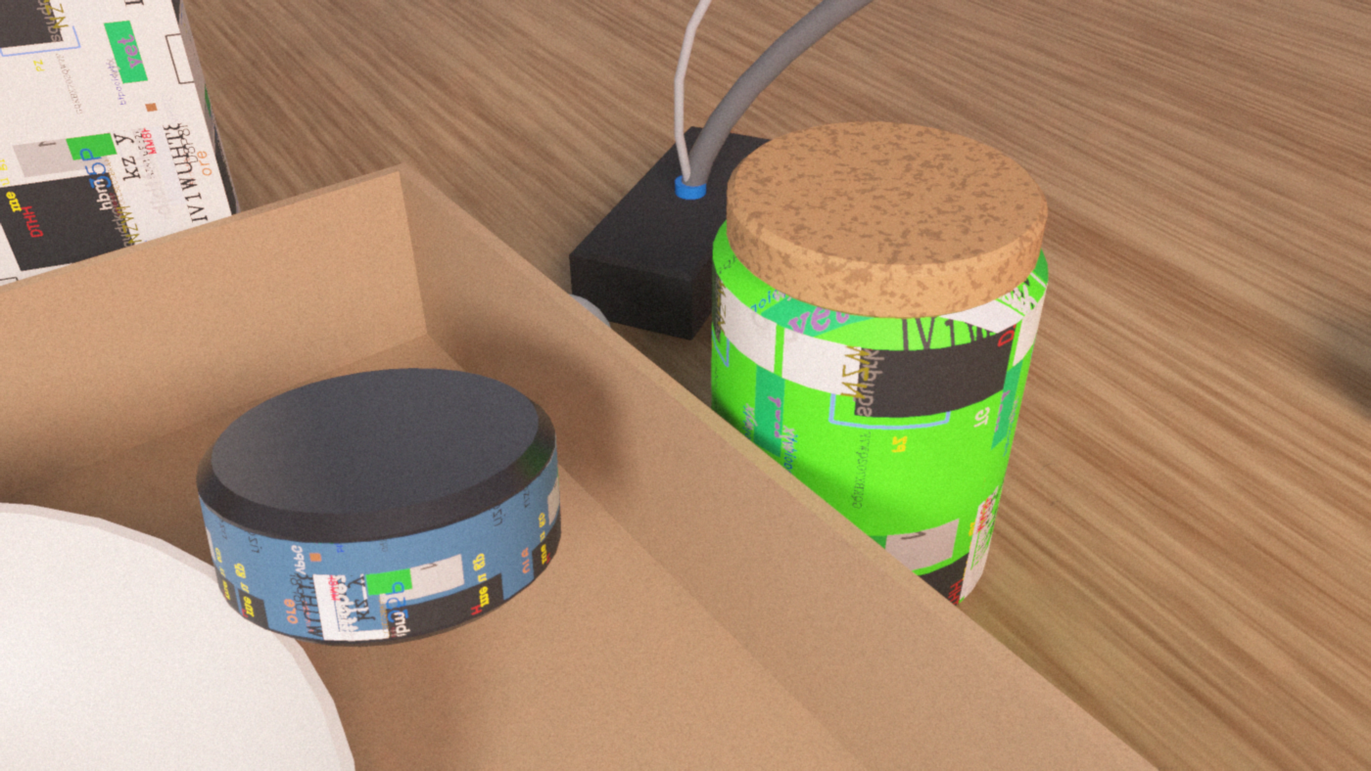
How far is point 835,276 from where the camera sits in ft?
0.869

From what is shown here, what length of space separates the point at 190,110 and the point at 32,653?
0.578 ft

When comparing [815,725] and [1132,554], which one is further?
[1132,554]

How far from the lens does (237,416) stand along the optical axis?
417 millimetres

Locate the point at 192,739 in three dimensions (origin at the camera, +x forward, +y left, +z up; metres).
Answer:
(0.280, 0.121, -0.087)

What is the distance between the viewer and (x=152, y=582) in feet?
0.931

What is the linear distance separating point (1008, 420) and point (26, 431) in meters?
0.313

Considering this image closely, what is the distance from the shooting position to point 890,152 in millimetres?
307

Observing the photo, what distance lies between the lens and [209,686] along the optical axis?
11.09 inches

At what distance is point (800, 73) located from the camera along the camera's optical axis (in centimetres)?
67.4

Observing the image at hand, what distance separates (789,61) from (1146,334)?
180 millimetres

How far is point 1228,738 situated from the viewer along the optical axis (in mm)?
310

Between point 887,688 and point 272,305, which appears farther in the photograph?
point 272,305

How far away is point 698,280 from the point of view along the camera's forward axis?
0.446 meters

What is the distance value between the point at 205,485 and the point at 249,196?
1.103ft

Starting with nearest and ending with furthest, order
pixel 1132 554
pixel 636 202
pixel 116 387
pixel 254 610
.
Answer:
pixel 254 610
pixel 1132 554
pixel 116 387
pixel 636 202

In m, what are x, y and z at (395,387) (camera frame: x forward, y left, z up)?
(0.301, 0.077, -0.001)
